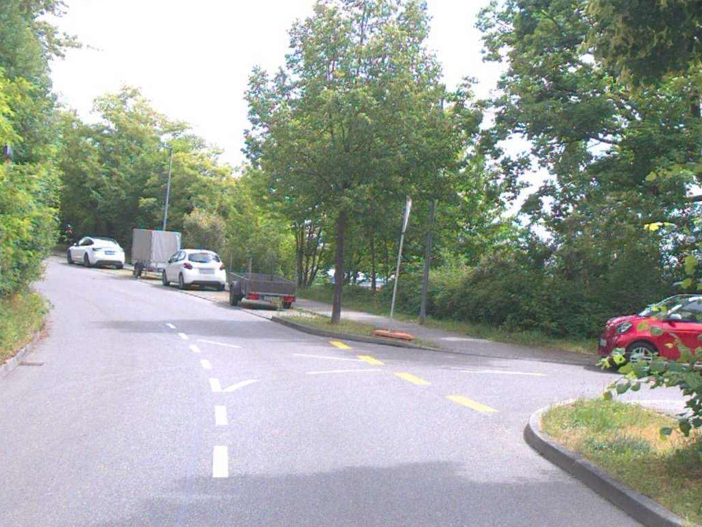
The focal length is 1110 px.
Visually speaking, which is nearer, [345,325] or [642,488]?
[642,488]

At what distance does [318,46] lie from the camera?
26.0 m

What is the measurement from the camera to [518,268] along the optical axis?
26.3 meters

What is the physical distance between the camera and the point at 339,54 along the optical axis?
85.2 ft

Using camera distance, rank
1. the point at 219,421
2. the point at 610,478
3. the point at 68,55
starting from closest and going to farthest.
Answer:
the point at 610,478, the point at 219,421, the point at 68,55

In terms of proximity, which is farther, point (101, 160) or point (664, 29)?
point (101, 160)

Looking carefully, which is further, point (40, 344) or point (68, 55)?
point (68, 55)

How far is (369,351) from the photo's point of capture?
70.1 ft

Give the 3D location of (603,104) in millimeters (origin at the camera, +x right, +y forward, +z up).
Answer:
(5639, 24546, 3381)

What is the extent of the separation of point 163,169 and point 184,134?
7825 millimetres

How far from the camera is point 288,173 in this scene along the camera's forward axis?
26818 millimetres

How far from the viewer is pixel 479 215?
35.5 metres

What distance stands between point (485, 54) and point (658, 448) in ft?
76.0

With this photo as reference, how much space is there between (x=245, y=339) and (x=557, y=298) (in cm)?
759

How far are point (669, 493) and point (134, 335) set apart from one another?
16989 mm

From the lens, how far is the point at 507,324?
86.3 ft

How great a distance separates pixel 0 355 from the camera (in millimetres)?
15256

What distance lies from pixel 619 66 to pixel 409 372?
9.39 m

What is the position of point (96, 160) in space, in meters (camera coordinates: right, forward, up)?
(-15.02, 66.23, 5.75)

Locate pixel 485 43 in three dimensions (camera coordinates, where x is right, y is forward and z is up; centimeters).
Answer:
(378, 3102, 588)

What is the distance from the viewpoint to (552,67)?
91.5ft

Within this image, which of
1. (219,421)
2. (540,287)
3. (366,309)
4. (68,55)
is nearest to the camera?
(219,421)

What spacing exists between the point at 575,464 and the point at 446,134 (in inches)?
730
